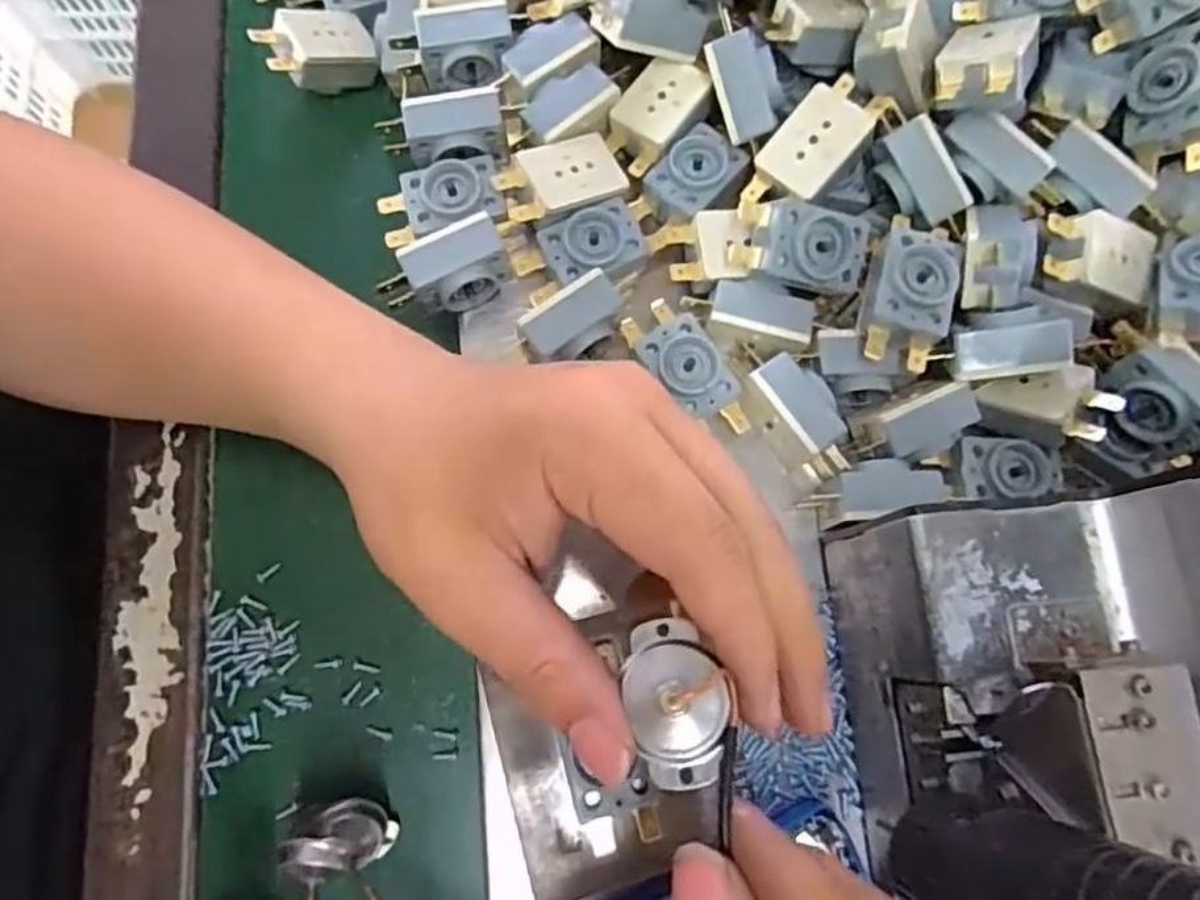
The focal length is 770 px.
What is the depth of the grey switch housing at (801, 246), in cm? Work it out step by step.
Endpoints: (751, 232), (865, 263)
Physical size ≈ 4.2 cm
Size in pixels = sqrt((865 - 751)^2 + (263 - 232)^2) = 118 px
Distance from the camera = focal length * physical size / size in pixels = 770 * 4.2 / 118 = 27.4 cm
